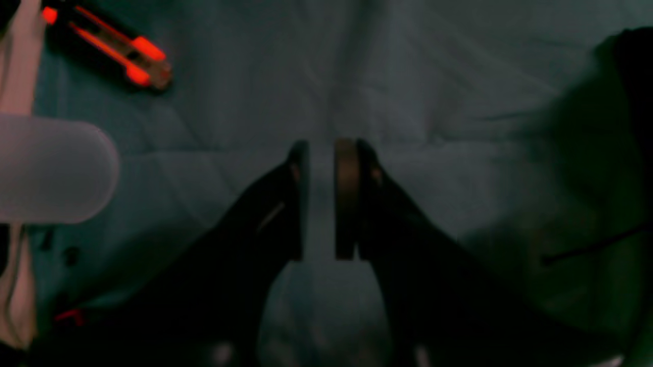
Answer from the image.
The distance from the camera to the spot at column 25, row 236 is 23.7 cm.
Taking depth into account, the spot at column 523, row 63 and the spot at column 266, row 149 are 18.0 cm apart.
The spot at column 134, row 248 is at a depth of 21.9 cm.
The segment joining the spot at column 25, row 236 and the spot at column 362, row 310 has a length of 29.6 cm.
